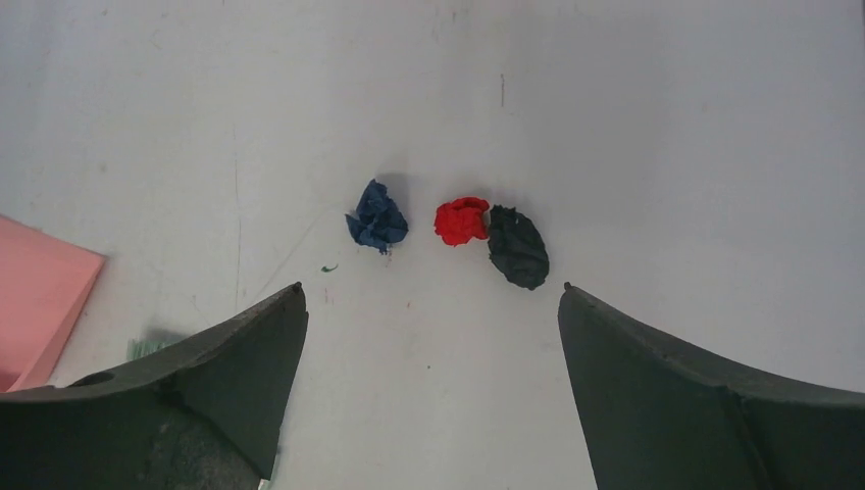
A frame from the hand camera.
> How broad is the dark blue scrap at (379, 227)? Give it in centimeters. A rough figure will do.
4 cm
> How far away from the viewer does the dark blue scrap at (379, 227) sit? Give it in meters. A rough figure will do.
0.29 m
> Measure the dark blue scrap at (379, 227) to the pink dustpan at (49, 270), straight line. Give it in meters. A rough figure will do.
0.27 m
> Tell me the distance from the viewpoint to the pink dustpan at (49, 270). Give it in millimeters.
334 mm
